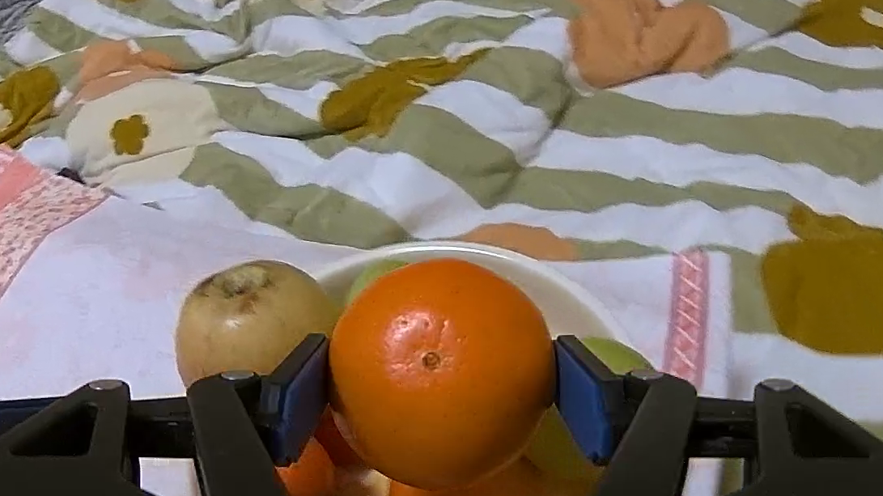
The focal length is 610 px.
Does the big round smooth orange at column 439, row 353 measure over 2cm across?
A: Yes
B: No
A
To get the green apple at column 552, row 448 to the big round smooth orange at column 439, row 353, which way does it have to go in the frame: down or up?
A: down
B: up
B
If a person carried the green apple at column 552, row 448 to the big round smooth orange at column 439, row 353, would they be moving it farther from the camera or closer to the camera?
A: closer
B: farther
A
